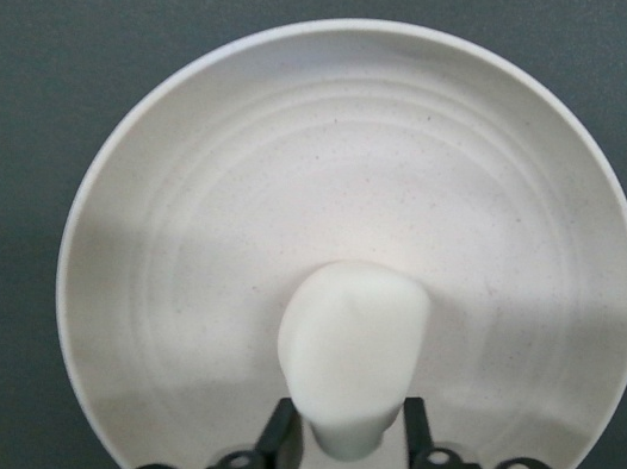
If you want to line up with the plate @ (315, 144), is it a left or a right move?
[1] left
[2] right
1
